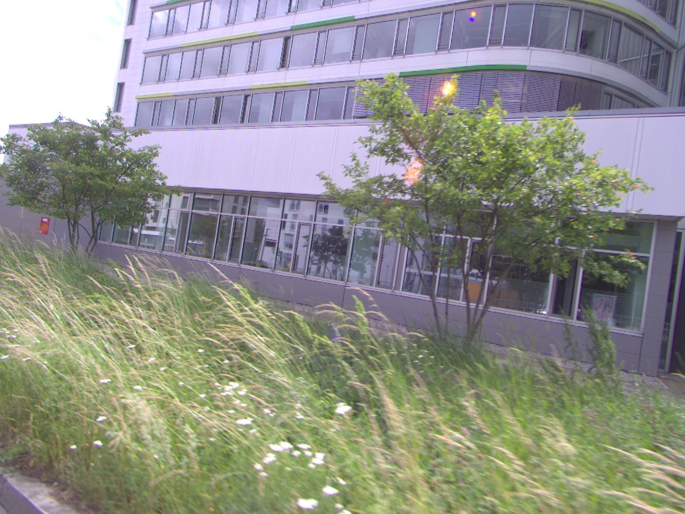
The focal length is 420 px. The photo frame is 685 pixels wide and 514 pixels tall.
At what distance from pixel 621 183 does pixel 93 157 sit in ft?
32.6

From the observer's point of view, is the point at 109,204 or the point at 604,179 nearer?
the point at 604,179

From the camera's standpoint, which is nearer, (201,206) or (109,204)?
(109,204)

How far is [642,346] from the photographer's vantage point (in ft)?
31.8

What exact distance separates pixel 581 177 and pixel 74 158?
10.7 m

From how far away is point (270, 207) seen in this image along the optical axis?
1680 cm

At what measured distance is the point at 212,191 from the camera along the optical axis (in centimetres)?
1690

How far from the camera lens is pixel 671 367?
425 inches

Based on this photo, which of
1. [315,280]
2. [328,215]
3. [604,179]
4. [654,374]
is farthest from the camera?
[328,215]

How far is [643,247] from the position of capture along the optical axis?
33.2 feet

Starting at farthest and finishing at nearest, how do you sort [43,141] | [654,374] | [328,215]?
[328,215], [654,374], [43,141]

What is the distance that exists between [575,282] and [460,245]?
250 inches

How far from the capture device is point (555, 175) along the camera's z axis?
419cm

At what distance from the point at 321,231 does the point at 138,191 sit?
840 centimetres

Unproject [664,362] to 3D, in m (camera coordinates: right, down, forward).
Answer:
(8.89, 2.80, 11.30)

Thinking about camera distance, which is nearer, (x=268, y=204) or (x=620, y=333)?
(x=620, y=333)

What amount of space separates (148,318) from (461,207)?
13.9 ft

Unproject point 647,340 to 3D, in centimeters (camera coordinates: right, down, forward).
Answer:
(717, 189, 967)

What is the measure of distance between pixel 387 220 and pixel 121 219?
7.41 m

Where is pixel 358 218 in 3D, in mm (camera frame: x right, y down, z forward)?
(204, -453, 5137)

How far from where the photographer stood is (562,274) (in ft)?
19.0

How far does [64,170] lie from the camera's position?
27.7 ft

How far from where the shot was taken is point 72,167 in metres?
8.63
